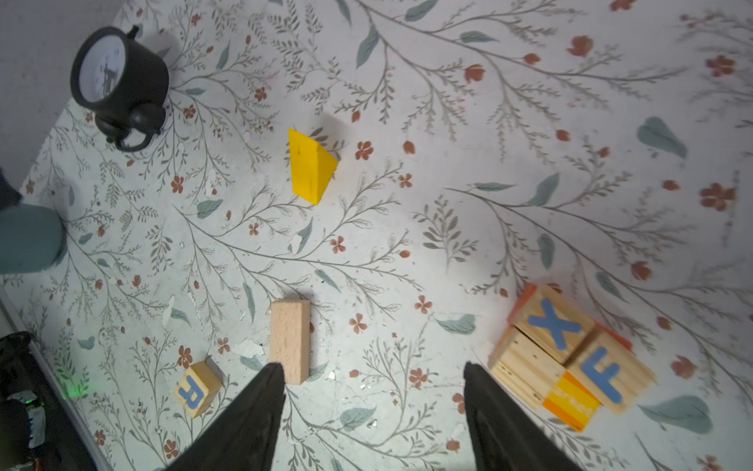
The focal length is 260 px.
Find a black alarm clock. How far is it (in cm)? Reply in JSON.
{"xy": [118, 77], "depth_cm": 28.1}
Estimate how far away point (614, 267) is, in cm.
17.3
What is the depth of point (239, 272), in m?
0.25
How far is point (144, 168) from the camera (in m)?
0.30
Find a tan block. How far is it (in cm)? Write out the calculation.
Location: (289, 338)
Endpoints: (269, 337), (310, 339)
Size in pixels = √((310 − 269)² + (339 − 337)²) = 41 px
Real size ≈ 3.3 cm
Depth = focal length × real size ÷ size in pixels = 260 × 3.3 ÷ 41 = 20.9 cm
